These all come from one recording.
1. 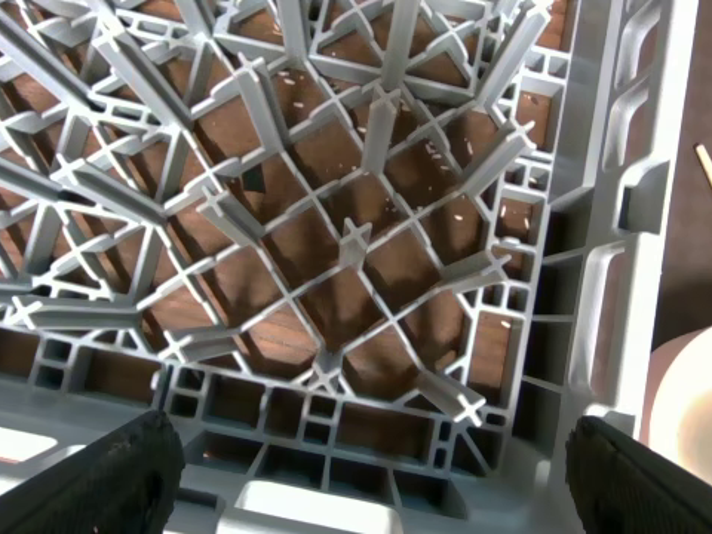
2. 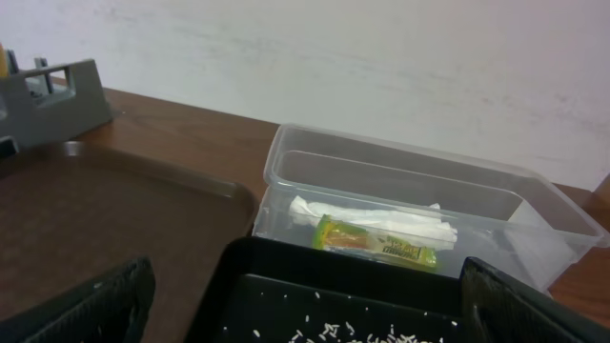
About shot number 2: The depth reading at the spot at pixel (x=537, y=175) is 36.8 cm.
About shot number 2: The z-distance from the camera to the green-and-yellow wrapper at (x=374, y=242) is 32.8 cm.
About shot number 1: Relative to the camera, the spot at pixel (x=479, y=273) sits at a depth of 18.0 cm.
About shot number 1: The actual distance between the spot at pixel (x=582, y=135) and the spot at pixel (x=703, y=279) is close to 11.8 cm.
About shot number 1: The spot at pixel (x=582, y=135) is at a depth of 23.2 cm.
